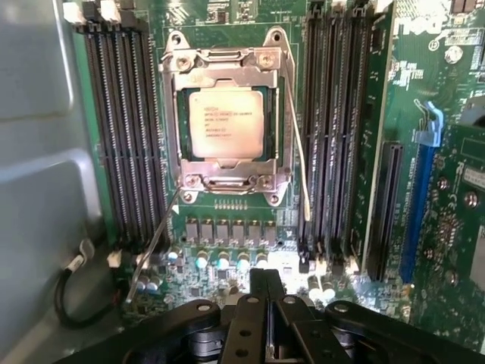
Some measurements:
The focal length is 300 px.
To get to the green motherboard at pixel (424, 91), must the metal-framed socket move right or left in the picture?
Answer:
right
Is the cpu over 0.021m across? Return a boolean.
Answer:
true
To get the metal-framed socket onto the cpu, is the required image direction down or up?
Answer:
down
